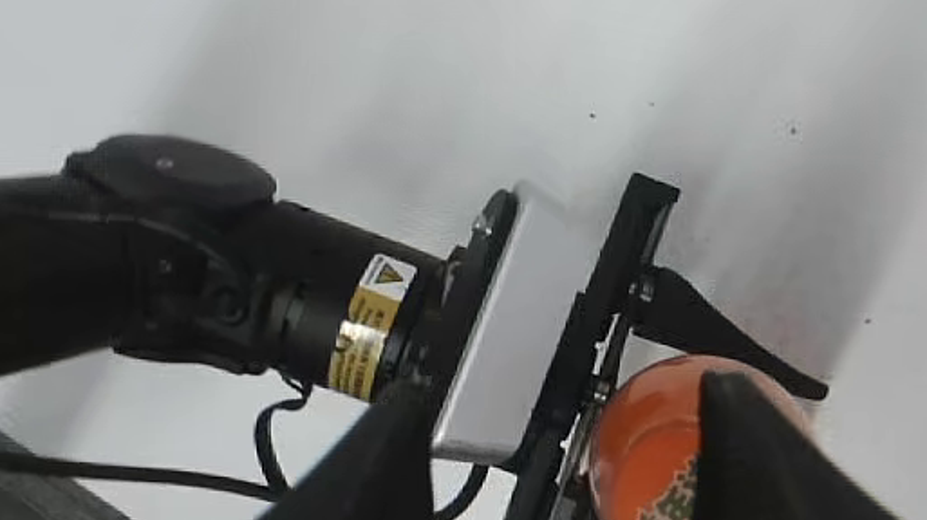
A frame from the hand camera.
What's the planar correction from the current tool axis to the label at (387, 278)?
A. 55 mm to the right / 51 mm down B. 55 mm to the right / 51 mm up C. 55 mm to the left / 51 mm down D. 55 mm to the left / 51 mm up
C
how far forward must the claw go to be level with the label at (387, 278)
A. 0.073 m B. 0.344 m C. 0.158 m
C
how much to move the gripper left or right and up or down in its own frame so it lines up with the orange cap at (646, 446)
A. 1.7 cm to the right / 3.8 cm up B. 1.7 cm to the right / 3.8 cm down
B
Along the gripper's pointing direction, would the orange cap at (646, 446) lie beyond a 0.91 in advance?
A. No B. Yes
B
